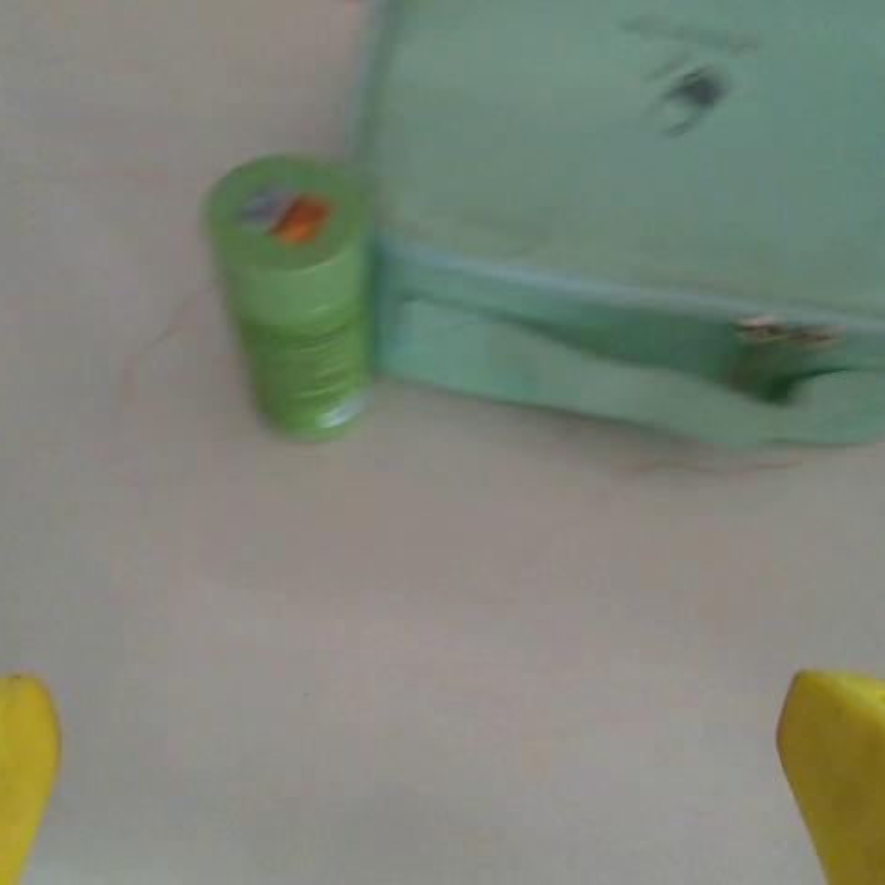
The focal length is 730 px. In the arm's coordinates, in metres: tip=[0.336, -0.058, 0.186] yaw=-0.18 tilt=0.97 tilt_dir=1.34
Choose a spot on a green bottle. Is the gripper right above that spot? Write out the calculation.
Green bottle: pixel (286, 220)
Where the gripper would land: (382, 797)
Error right in the image: about -0.033 m
Error up in the image: about 0.149 m
Image right, in the arm's axes = (cos(yaw), sin(yaw)) = (cos(-0.18), sin(-0.18)) = (0.984, -0.179)
Image up, in the arm's axes = (-sin(yaw), cos(yaw)) = (0.179, 0.984)
Move = error right * image right + error up * image up = -0.033 * (0.984, -0.179) + 0.149 * (0.179, 0.984) = (-0.006, 0.153) m
Target = tip + move = (0.336, -0.058) + (-0.006, 0.153) = (0.330, 0.095) m
Distance to move = sqrt((-0.006)^2 + 0.153^2) = 0.153 m
Lined up (within 0.02 m)? 0.153 >= 0.02, so no
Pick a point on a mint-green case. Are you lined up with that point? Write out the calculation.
Mint-green case: pixel (701, 220)
Where the gripper would land: (382, 797)
Error right in the image: about 0.107 m
Error up in the image: about 0.174 m
Image right, in the arm's axes = (cos(yaw), sin(yaw)) = (cos(-0.18), sin(-0.18)) = (0.984, -0.179)
Image up, in the arm's axes = (-sin(yaw), cos(yaw)) = (0.179, 0.984)
Move = error right * image right + error up * image up = 0.107 * (0.984, -0.179) + 0.174 * (0.179, 0.984) = (0.136, 0.152) m
Target = tip + move = (0.336, -0.058) + (0.136, 0.152) = (0.472, 0.094) m
Distance to move = sqrt(0.136^2 + 0.152^2) = 0.204 m
Lined up (within 0.02 m)? 0.204 >= 0.02, so no
